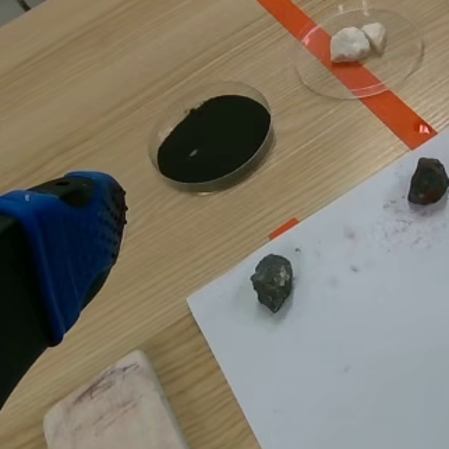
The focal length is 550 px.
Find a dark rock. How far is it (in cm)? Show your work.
Pixel: (271, 279)
Opposite edges: (258, 301), (288, 260)
Apparent size = sqrt((288 - 258)^2 + (301 - 260)^2) = 51 px
True size ≈ 2.7 cm
Depth = focal length * true size / apparent size = 550 * 2.7 / 51 = 29.1 cm
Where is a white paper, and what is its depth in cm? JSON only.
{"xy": [432, 379], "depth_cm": 26.1}
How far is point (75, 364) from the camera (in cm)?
31.5
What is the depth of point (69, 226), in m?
0.095
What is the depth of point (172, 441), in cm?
26.2
